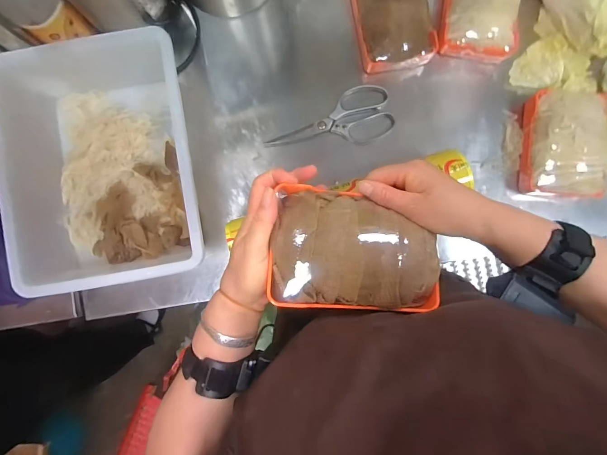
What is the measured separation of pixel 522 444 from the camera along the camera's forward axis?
0.180 m

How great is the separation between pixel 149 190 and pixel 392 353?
1.498ft

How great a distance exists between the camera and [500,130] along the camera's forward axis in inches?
21.63

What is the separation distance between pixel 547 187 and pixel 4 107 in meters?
0.842

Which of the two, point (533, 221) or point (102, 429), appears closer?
point (533, 221)

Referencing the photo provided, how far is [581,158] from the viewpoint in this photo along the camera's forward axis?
1.625 feet

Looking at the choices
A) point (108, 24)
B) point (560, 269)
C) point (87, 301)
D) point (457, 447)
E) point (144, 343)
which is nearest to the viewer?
point (457, 447)

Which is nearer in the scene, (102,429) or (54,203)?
(54,203)

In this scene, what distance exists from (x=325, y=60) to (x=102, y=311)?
2.206 ft

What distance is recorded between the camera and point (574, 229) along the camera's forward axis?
0.283 meters

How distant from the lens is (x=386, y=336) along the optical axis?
0.875ft

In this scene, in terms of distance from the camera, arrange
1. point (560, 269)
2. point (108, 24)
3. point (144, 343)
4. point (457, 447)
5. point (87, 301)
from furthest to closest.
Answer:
1. point (144, 343)
2. point (87, 301)
3. point (108, 24)
4. point (560, 269)
5. point (457, 447)

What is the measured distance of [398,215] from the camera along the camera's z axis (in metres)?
0.308

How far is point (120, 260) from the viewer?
52.0 cm

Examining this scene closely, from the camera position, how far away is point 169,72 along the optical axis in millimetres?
465

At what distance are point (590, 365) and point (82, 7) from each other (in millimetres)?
716

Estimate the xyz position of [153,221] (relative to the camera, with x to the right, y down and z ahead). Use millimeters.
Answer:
(-246, -10, 526)

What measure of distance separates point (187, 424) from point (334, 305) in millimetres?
181

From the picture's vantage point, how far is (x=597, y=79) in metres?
0.549

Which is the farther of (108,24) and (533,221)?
(108,24)

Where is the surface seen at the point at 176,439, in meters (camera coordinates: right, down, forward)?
(-0.121, 0.201, 0.304)

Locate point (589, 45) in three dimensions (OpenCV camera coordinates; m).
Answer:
(0.446, -0.284, 0.501)

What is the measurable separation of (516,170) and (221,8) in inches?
23.40
